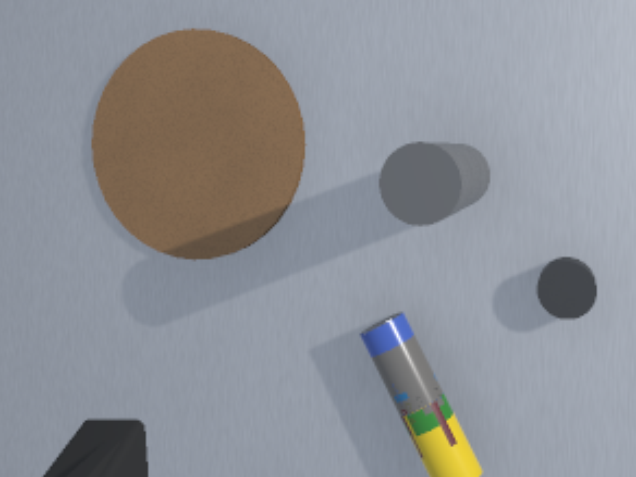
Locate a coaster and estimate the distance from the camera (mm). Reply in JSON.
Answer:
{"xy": [199, 144], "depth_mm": 310}

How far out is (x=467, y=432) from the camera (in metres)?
0.291

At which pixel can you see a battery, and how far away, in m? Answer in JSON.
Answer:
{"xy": [421, 404], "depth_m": 0.277}

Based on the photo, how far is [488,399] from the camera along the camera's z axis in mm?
287

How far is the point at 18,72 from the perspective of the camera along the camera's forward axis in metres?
0.339

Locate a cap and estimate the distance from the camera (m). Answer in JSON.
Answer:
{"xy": [567, 288], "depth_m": 0.261}

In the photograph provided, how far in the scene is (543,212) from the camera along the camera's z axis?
0.272 m

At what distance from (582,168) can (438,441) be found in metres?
0.110

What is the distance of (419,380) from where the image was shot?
0.278m

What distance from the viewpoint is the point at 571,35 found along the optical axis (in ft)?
0.856

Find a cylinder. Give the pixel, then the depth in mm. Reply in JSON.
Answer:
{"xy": [432, 181], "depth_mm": 213}

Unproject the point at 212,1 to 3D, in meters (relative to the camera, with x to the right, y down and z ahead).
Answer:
(-0.042, -0.096, 0.306)

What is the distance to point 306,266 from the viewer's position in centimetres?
30.5

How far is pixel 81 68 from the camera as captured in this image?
0.329 metres

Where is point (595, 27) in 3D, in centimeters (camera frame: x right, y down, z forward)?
(9.9, -7.5, 25.8)
